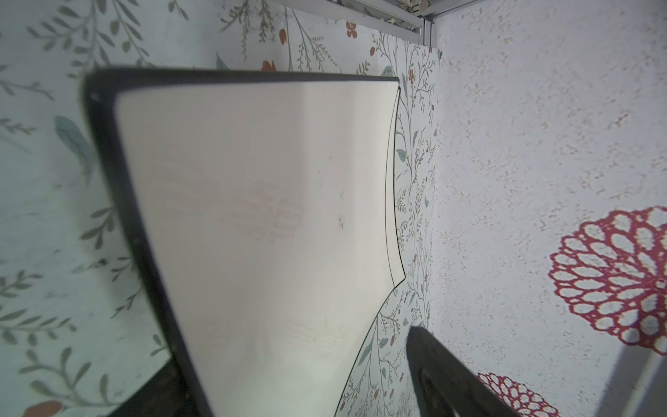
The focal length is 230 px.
How far is the point at (558, 370) from the point at (483, 227)? Report lengths in centimeters. Just the number. 27.5
What is the distance between the camera and the point at (584, 96)? Report lengths in centimeters. Just the number. 30.5
How far off is the point at (483, 227) from whoever took this picture? Report lengths in centimeters. Just the number. 43.3
Could you check if the point at (367, 47) is closer to the camera than 10 cm? No
Say the depth of the point at (558, 370). Report lengths in centimeters. Just the number. 42.5
